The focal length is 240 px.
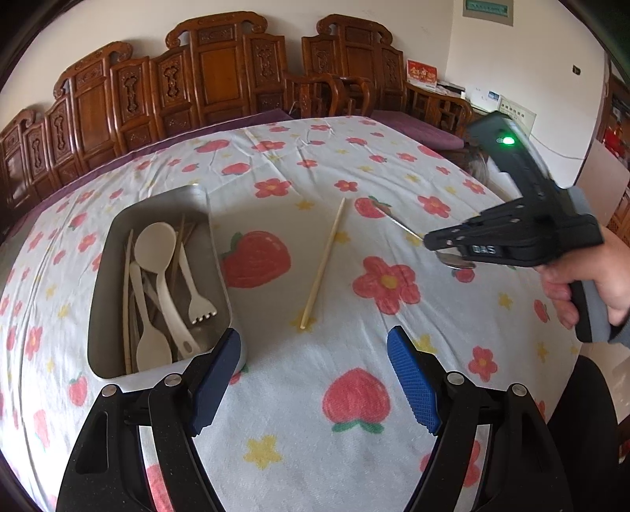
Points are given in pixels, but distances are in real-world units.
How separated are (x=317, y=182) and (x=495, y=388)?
346 mm

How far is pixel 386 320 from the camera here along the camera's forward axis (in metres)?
0.20

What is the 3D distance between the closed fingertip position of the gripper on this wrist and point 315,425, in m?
0.08

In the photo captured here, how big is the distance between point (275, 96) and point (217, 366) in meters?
1.33

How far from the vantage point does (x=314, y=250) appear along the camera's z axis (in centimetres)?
25.5

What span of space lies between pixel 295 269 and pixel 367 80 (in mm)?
834

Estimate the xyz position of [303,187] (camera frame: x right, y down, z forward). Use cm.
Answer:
(-1.6, -11.7, 33.8)

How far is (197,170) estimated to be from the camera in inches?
15.05

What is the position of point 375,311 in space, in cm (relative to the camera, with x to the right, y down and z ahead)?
(5.4, 3.9, 20.8)

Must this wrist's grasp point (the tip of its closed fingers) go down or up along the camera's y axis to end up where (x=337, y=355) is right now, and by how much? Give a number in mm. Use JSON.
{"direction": "down", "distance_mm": 33}

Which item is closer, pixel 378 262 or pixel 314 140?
pixel 378 262

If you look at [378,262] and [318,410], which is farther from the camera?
[378,262]

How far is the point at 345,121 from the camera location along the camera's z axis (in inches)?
23.82

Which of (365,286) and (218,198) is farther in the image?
(218,198)

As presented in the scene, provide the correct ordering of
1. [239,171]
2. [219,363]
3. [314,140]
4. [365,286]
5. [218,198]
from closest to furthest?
[219,363]
[365,286]
[218,198]
[239,171]
[314,140]

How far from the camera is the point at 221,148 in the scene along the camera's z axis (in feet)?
1.48

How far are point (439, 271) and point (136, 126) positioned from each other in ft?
4.44

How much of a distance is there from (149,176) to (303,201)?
1.123ft

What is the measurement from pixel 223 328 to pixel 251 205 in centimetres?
17.6

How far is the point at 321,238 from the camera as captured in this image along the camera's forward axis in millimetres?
268

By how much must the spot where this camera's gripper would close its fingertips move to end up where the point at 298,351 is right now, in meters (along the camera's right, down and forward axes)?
(-0.012, 0.031, 0.051)

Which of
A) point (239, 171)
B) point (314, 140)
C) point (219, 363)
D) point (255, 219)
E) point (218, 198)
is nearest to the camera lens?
point (219, 363)

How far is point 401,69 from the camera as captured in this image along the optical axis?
1123 millimetres

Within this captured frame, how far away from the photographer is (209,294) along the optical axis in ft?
0.70

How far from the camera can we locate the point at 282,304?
0.689 ft

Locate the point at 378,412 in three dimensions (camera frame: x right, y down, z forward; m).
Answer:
(0.046, 0.105, 0.150)

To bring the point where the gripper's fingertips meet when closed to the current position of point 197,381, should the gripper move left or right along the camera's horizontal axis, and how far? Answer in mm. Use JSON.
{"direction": "left", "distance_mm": 42}
